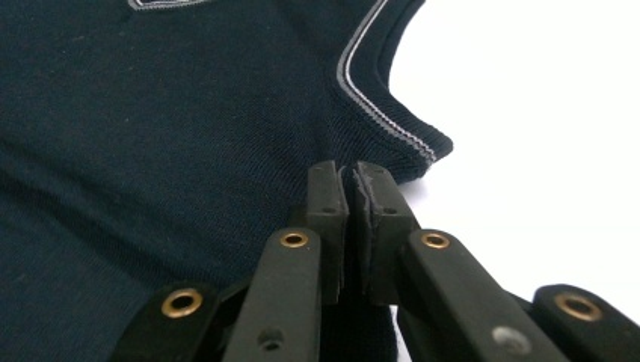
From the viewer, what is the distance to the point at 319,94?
0.549 ft

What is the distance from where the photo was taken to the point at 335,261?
79 millimetres

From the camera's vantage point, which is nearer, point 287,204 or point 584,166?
point 287,204

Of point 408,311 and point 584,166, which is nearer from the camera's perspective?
point 408,311

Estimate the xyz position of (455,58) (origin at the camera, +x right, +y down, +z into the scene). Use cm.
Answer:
(9.1, -8.2, 21.9)

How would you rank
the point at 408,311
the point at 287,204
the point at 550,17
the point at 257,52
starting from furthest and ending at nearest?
the point at 550,17 → the point at 257,52 → the point at 287,204 → the point at 408,311

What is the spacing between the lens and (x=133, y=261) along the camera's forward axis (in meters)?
0.11

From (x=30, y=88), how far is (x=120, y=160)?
0.10m

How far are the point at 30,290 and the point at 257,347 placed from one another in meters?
0.10

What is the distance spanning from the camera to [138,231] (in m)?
0.12

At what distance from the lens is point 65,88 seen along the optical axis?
188 millimetres

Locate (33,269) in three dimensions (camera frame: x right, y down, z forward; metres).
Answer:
(-0.096, 0.030, 0.109)

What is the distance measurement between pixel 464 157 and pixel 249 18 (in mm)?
161

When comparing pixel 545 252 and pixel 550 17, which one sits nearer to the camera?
pixel 545 252

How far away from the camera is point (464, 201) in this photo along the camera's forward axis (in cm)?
15.1

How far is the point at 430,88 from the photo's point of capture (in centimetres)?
20.0

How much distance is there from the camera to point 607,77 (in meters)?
0.21

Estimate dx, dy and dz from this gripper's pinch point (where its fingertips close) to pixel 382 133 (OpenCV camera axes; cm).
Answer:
(1.7, -2.6, 2.2)

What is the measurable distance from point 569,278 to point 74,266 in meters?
0.18

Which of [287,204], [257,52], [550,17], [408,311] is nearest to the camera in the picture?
[408,311]

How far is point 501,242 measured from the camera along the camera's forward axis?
139mm

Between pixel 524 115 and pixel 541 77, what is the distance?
0.138ft

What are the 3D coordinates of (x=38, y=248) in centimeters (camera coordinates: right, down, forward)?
(-10.0, 2.4, 11.6)

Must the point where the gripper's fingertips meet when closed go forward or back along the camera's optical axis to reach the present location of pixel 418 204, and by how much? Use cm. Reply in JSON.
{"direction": "forward", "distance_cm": 3.7}

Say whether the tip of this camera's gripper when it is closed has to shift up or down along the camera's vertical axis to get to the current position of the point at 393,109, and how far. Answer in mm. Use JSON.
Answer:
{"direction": "up", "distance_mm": 38}

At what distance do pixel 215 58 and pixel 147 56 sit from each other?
44 mm

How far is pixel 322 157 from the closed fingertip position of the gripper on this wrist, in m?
0.03
